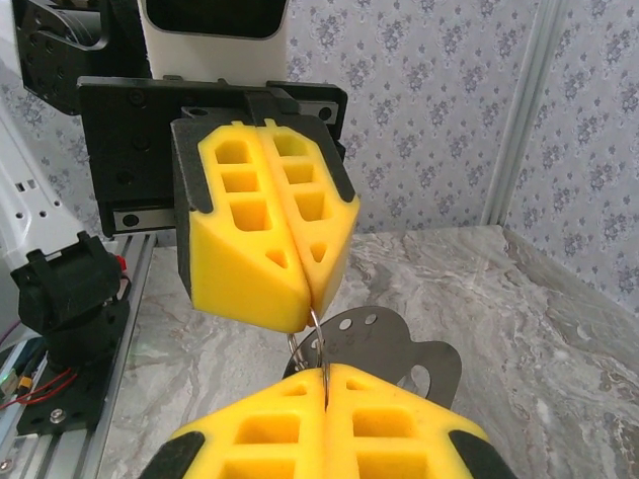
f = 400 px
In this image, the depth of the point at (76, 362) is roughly 43.0 cm.
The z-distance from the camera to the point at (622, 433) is 40.8 cm.
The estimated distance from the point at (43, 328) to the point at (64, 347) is 4.1 cm.
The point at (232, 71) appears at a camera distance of 14.5 cm.
